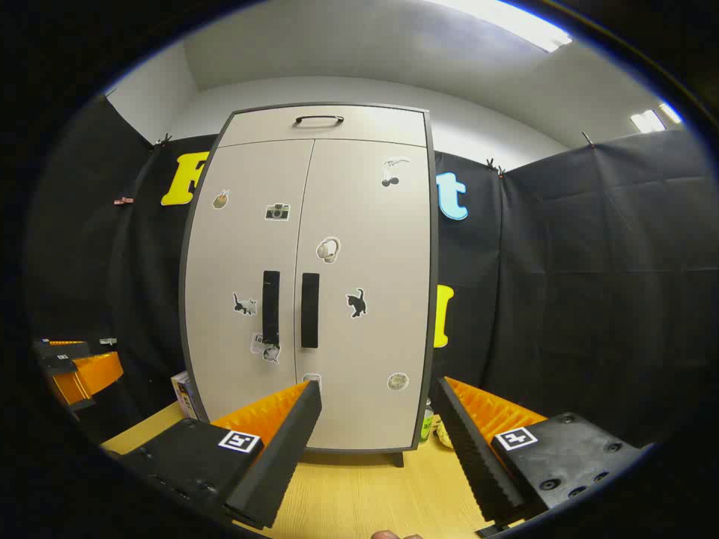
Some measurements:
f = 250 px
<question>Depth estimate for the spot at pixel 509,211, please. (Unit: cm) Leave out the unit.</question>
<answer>97.2</answer>
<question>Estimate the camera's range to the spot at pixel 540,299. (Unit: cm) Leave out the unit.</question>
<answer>75.3</answer>
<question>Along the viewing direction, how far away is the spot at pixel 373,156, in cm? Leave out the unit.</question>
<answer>46.0</answer>
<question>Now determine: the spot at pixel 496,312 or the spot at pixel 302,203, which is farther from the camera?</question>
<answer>spot at pixel 496,312</answer>
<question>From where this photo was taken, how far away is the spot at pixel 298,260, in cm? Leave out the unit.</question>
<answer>43.8</answer>
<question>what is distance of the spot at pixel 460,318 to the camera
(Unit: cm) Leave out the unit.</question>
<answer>102.9</answer>
